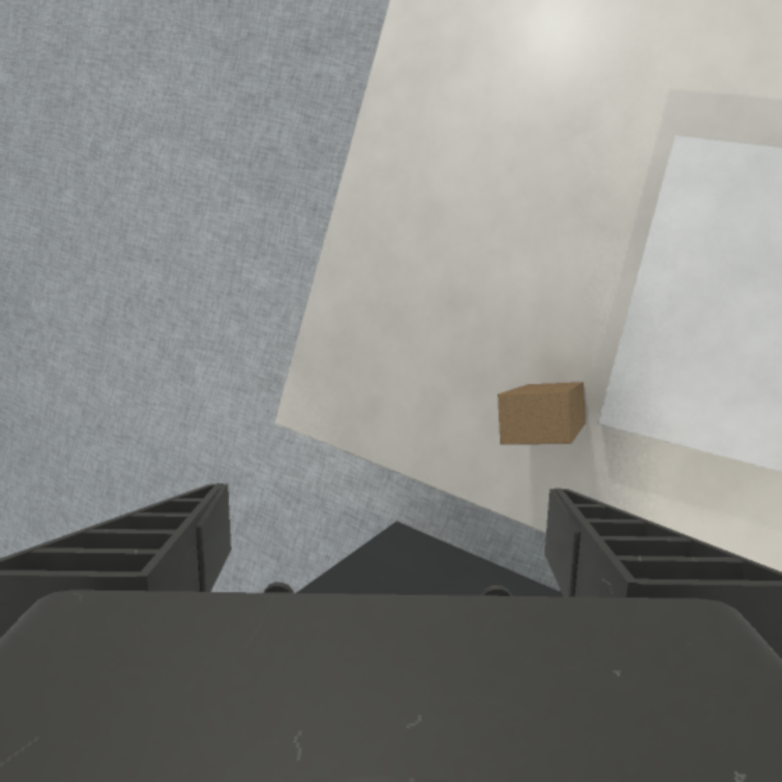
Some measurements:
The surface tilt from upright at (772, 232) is 90 degrees.
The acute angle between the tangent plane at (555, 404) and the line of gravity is 90 degrees.
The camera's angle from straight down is 21 degrees.
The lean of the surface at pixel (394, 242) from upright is 90 degrees.
